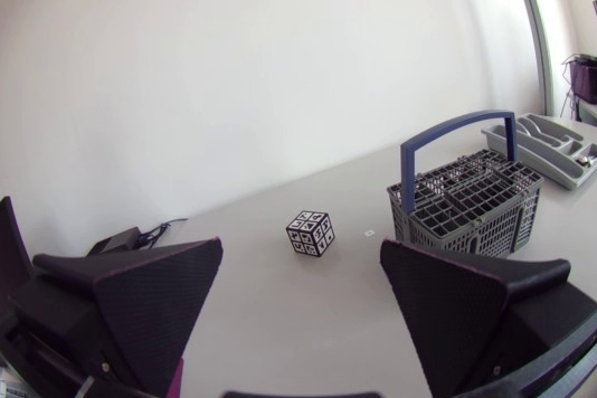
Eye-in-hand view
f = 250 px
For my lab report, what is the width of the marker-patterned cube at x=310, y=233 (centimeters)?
9.2
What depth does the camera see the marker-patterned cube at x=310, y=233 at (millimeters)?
437
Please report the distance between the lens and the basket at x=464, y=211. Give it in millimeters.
256
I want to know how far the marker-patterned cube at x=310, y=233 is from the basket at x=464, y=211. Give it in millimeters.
260
